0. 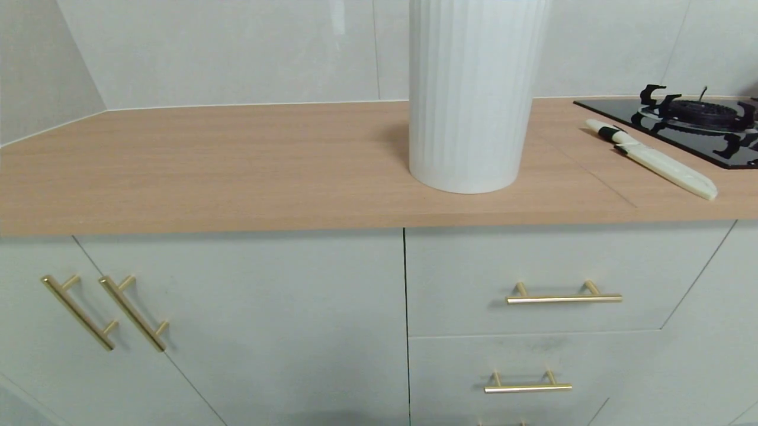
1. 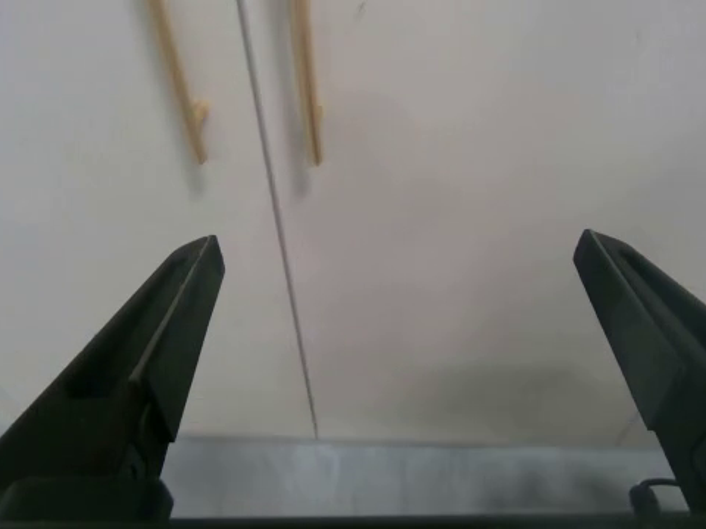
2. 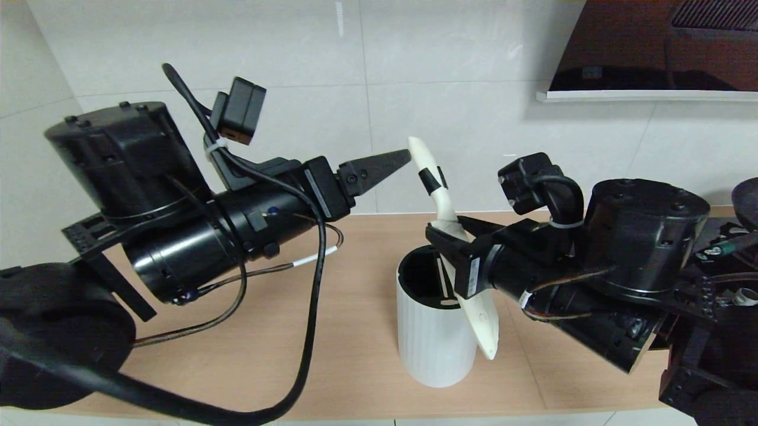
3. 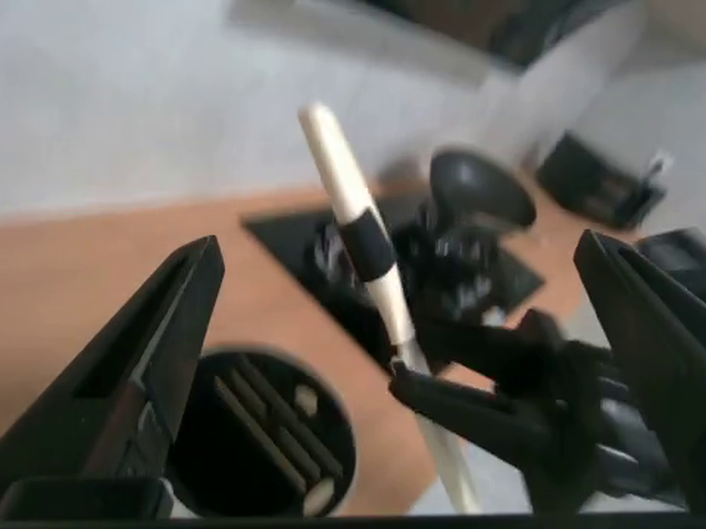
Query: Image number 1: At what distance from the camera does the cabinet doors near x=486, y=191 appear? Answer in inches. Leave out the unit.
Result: 14.3
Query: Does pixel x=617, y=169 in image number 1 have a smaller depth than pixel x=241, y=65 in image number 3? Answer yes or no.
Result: Yes.
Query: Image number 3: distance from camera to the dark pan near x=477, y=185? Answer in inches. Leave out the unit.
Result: 44.2
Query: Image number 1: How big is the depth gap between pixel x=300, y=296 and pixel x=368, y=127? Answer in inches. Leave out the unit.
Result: 5.1
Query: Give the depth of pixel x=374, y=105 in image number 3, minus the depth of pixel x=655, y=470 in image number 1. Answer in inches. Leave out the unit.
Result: 9.7
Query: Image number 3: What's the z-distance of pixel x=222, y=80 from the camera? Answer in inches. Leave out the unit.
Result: 28.1
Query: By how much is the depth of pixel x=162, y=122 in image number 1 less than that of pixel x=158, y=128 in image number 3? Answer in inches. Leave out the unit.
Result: 14.6
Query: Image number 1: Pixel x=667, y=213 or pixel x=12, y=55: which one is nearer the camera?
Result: pixel x=12, y=55
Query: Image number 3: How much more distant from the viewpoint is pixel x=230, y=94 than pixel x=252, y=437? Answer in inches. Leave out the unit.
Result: 17.0
